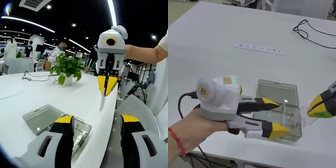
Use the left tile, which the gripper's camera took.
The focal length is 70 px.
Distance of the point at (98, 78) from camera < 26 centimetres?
yep
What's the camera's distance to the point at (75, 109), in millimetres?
about 392 millimetres
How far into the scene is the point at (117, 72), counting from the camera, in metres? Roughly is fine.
about 0.16 metres
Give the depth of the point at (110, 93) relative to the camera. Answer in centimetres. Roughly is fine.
about 76 centimetres
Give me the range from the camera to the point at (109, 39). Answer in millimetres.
about 149 millimetres
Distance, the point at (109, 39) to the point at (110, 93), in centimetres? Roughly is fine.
about 69 centimetres
